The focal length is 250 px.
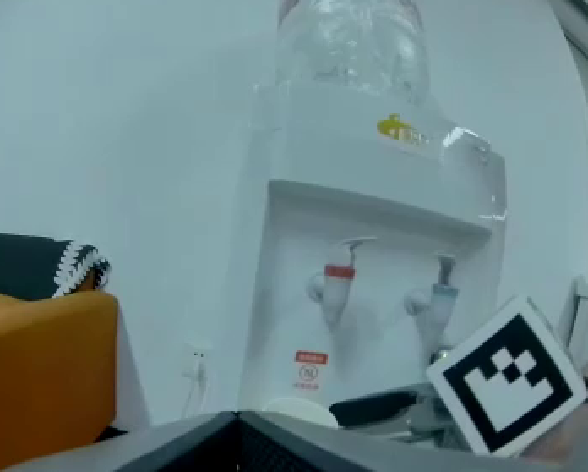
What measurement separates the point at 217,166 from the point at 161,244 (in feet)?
0.78

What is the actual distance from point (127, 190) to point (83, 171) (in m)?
0.15

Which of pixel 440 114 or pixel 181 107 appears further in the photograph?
pixel 440 114

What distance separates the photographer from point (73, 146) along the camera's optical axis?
54.2 cm

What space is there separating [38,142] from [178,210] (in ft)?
1.73

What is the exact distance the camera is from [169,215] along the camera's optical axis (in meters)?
0.58

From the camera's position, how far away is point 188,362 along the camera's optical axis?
0.56 meters

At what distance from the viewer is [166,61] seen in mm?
601

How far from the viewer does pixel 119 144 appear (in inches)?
22.28

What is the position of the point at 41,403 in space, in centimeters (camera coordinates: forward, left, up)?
(21.7, 38.2, -25.5)

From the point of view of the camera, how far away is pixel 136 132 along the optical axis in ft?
1.89

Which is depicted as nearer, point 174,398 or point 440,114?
point 174,398

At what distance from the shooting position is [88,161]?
1.796ft

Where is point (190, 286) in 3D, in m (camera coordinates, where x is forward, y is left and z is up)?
(0.575, 0.250, -0.121)

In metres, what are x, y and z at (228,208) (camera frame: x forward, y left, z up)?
(0.604, 0.153, 0.068)

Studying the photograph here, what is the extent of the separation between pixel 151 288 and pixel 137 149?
366 mm

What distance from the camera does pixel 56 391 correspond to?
257 millimetres

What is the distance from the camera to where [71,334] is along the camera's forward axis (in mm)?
326

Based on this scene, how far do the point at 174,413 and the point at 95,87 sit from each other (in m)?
0.97

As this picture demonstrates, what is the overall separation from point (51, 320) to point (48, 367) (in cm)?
8.1
